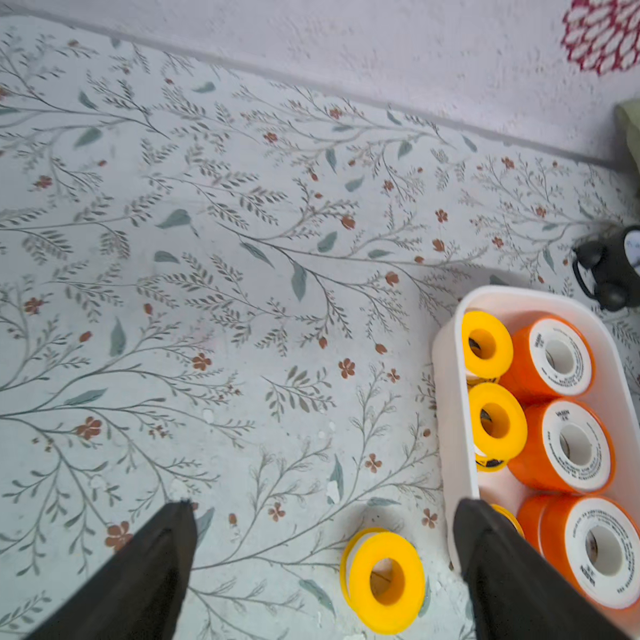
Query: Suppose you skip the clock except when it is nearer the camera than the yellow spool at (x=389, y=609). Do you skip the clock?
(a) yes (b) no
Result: (a)
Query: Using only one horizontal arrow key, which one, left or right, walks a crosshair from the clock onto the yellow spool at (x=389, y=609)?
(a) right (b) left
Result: (b)
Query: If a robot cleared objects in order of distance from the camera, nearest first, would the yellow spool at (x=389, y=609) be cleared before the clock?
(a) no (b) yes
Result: (b)
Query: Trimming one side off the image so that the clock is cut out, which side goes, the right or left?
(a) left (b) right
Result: (b)
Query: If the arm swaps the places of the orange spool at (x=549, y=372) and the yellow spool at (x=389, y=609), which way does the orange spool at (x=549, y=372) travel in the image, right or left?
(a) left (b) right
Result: (a)
